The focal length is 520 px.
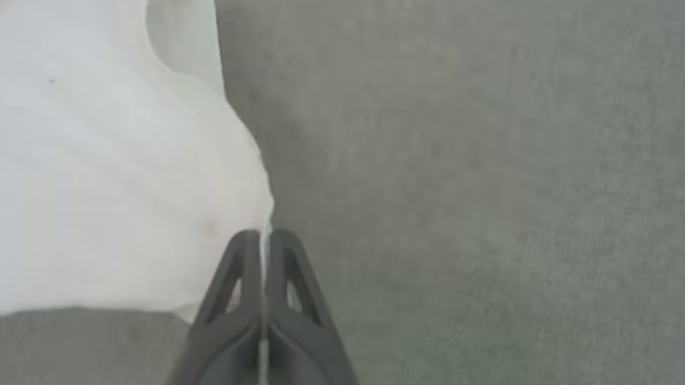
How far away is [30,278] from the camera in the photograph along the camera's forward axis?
0.440 feet

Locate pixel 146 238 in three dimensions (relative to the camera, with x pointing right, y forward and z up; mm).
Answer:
(-52, 134, -13)

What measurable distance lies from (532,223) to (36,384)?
185 mm

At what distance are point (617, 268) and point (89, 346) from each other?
0.188 m

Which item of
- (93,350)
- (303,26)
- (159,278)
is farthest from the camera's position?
(303,26)

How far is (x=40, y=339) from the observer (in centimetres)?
17.4

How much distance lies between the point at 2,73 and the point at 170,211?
6.9 cm

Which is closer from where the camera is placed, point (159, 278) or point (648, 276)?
point (159, 278)

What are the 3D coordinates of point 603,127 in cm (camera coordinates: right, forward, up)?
(9.9, 21.6, 2.5)

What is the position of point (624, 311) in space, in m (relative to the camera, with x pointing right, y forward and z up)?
(0.096, 0.199, -0.040)

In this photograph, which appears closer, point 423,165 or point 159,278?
point 159,278

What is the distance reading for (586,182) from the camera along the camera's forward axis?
20.9cm

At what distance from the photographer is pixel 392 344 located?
7.38 inches

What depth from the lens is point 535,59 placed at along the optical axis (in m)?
0.221

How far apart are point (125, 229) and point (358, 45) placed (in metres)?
0.122

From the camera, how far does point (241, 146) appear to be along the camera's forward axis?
13.2 cm

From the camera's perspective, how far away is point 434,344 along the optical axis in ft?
0.620

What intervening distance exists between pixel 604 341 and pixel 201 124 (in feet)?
0.508

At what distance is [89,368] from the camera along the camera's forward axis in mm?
175

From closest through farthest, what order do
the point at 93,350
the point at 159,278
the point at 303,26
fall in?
1. the point at 159,278
2. the point at 93,350
3. the point at 303,26

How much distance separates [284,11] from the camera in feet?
0.696

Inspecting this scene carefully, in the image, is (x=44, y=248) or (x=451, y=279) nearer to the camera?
(x=44, y=248)

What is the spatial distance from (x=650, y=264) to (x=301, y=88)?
0.459 feet
